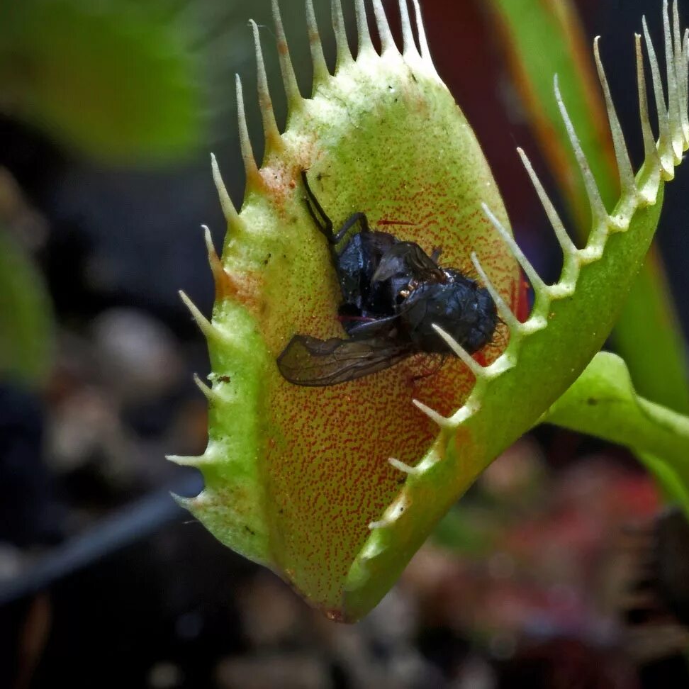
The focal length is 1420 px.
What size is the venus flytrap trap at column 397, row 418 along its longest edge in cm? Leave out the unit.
2.8
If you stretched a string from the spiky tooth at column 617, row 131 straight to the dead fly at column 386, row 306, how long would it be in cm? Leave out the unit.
1.3
